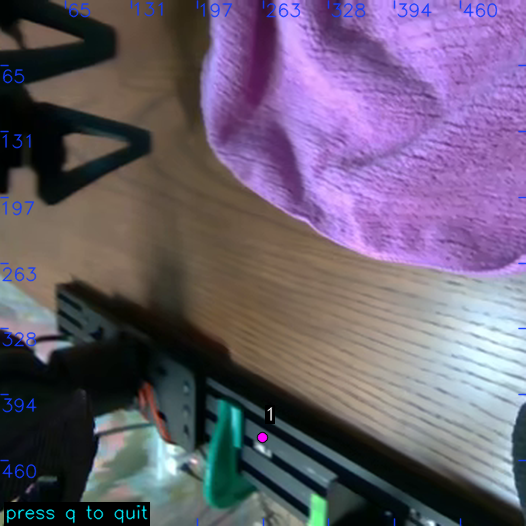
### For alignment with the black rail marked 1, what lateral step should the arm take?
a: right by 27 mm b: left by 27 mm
b

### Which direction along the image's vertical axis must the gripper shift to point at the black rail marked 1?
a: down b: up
a

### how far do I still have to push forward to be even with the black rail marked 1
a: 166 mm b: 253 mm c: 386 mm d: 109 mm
a

